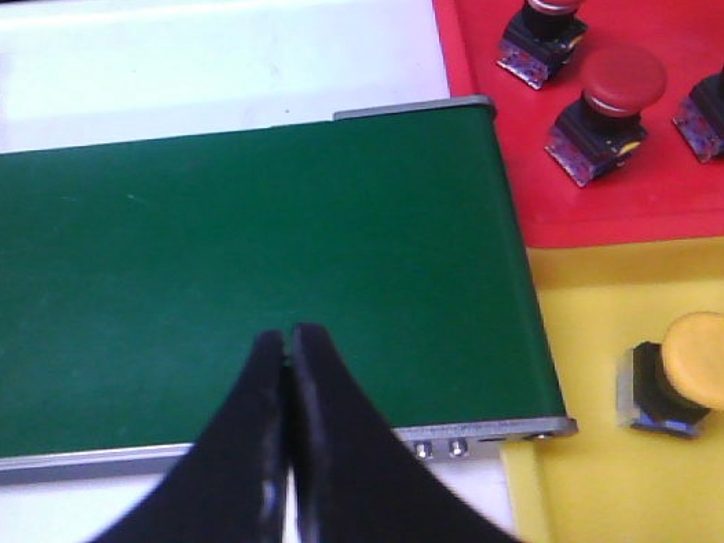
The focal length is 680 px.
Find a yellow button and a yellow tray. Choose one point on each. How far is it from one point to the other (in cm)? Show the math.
Yellow button: pixel (695, 350), depth ≈ 26.1 cm
Yellow tray: pixel (610, 484), depth ≈ 30.9 cm
Gap in the image plane ≈ 7.2 cm
Depth gap = 30.9 − 26.1 = 4.8 cm
Straight-line distance = √(gap in the image plane² + depth gap²) = √(7.2² + 4.8²) = 8.7 cm
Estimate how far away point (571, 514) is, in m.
0.30
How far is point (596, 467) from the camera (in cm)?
31.3
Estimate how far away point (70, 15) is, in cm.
48.5
